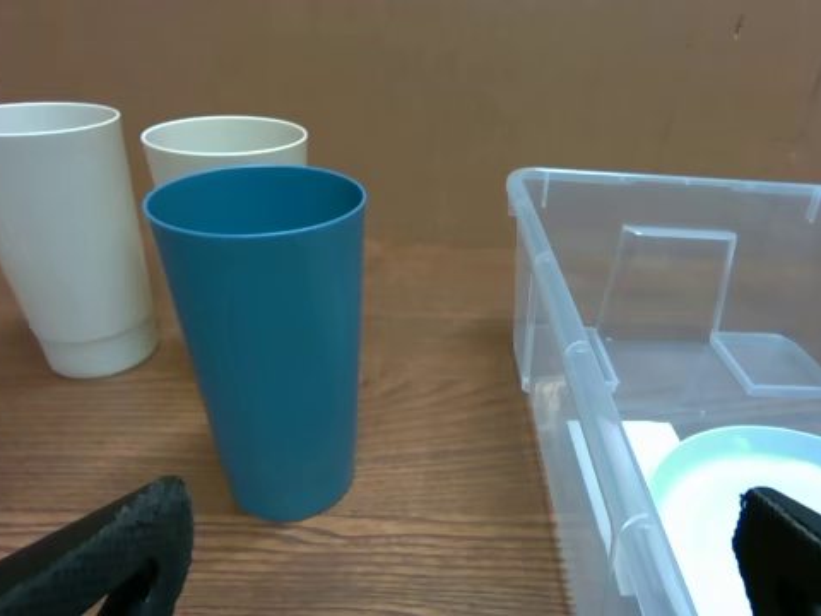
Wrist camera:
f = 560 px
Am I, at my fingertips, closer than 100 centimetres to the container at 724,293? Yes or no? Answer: yes
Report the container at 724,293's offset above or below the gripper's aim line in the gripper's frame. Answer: down: 11.7 centimetres
